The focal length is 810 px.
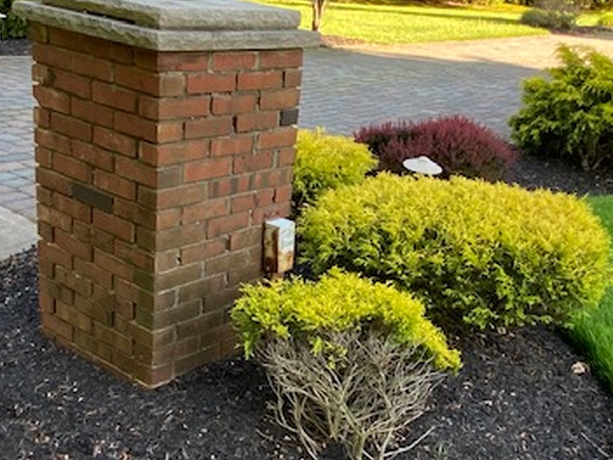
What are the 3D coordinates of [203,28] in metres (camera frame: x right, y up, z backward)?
(-0.33, 0.64, -2.62)

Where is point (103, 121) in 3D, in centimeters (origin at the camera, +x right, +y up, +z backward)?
(-68, 36, -274)

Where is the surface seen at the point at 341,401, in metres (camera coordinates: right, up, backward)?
(0.11, -0.53, -2.49)

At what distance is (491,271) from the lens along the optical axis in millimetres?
3114

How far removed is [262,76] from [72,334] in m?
1.21

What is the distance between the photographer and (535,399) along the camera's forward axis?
10.2 ft

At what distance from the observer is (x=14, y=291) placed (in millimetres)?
3607

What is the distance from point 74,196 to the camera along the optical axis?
2.96 meters

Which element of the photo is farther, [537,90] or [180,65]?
[537,90]

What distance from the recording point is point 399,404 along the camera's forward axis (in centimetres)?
255

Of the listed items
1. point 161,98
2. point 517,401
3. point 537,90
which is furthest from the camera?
point 537,90

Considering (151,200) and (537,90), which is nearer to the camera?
(151,200)

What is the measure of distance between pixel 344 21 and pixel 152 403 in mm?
17062

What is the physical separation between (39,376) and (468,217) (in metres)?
1.75

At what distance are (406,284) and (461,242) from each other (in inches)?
10.7

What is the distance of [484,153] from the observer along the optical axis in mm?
5515

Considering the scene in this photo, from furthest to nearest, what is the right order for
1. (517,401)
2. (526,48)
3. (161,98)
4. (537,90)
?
(526,48), (537,90), (517,401), (161,98)

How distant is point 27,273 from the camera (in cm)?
380

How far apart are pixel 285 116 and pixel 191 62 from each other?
0.54m

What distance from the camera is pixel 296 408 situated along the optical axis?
2.62 metres

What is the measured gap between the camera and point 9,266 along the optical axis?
387 centimetres

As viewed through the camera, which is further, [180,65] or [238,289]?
[238,289]

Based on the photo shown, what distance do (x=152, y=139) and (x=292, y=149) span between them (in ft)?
2.30
